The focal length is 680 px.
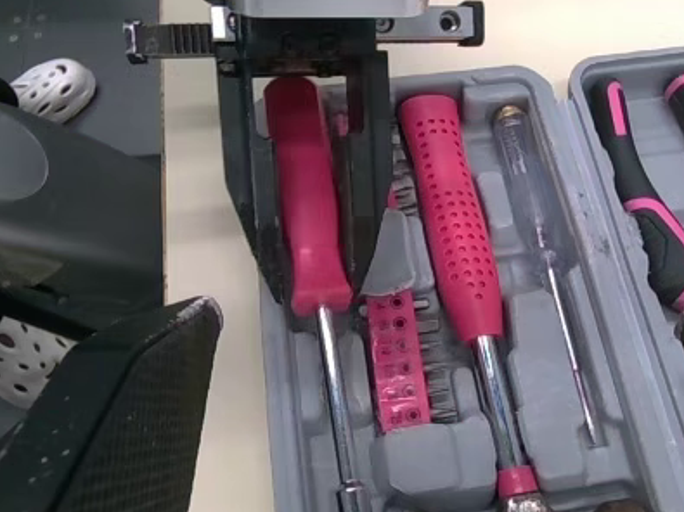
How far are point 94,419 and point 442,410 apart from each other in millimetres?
165

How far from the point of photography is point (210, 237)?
0.266m

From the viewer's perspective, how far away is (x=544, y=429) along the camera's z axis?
208mm

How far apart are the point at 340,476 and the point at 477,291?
7.5cm

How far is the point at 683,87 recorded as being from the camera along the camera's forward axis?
26.0cm

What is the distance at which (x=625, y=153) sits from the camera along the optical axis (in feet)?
0.816

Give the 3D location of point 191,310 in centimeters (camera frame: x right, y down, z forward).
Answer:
(-2.0, 0.7, 9.3)

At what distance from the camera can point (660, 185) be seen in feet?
0.831

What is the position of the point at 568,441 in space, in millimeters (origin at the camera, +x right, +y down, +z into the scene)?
(71, 59, 206)

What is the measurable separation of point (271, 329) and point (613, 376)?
113mm

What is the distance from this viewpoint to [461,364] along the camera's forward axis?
0.748ft

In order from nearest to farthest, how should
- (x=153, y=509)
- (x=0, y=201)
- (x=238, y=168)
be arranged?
1. (x=153, y=509)
2. (x=238, y=168)
3. (x=0, y=201)

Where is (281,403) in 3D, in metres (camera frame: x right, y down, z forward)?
(-0.019, 0.046, 0.212)

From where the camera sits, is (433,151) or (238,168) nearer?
(238,168)

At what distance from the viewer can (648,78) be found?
26.9cm

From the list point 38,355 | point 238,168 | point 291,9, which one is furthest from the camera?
point 38,355

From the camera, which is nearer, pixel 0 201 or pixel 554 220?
pixel 554 220

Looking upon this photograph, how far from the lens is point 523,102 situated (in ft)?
0.865

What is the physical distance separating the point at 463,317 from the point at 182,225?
114 mm

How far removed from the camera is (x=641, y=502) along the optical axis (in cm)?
19.9

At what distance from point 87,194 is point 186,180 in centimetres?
12.0

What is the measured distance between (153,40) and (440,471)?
15.4cm

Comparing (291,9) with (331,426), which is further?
(331,426)
